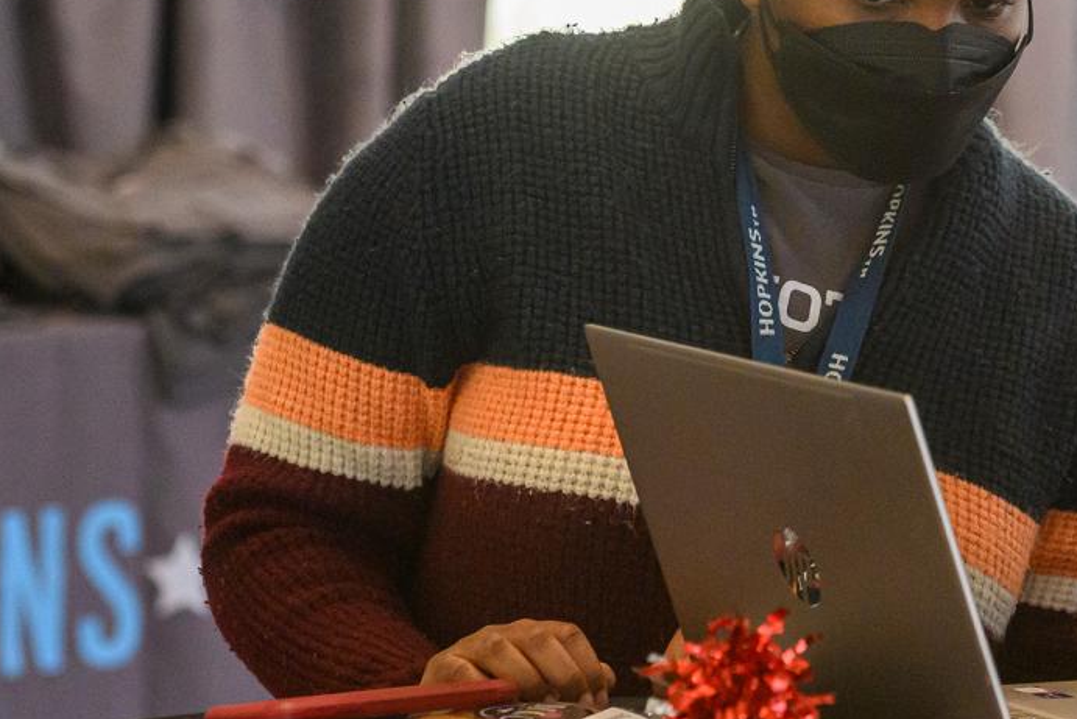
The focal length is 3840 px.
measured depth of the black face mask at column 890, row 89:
204.1 cm
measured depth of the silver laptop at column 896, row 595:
172.4 cm
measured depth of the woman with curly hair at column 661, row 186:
211.5 cm
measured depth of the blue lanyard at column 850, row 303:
209.0 cm
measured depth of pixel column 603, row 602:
205.8 cm
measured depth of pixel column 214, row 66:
377.0 cm
